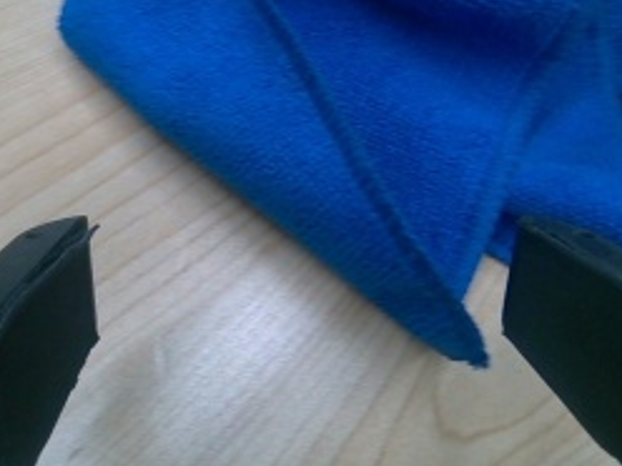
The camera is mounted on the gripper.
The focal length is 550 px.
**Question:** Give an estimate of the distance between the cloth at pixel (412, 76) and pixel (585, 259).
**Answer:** About 7.7 centimetres

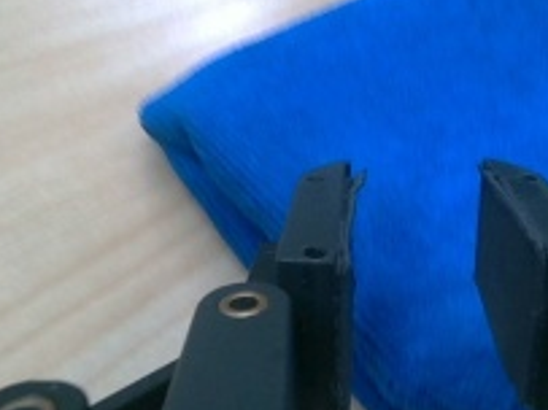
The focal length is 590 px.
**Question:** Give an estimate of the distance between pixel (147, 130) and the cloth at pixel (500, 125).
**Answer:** About 10.8 centimetres

